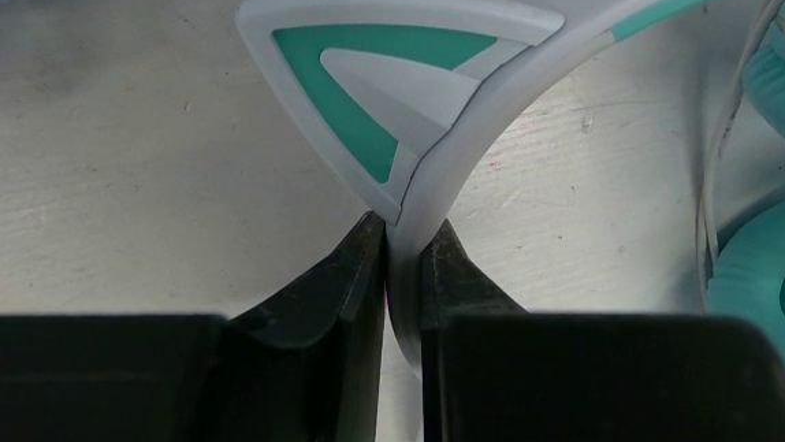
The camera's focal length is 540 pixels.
- the headband at (406, 244) depth (from camera) (mm): 114
